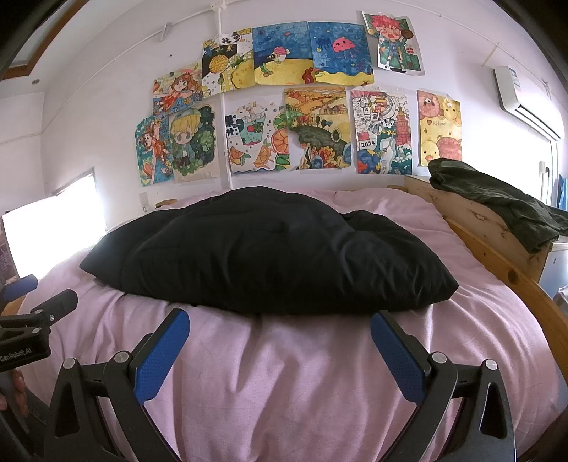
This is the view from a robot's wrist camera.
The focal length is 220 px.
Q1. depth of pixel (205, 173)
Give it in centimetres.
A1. 91.7 cm

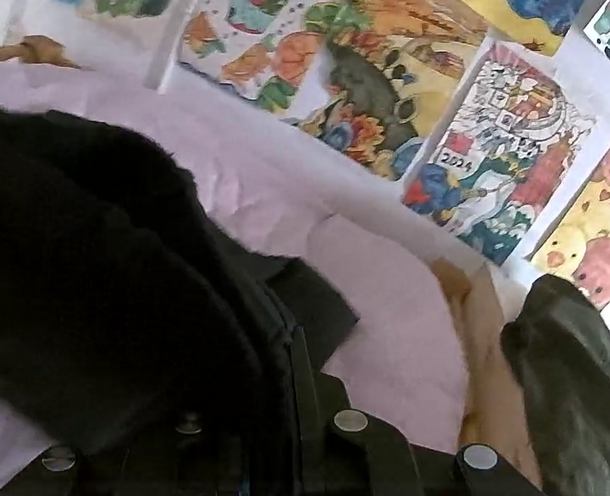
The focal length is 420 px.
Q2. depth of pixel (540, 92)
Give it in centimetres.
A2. 66.4 cm

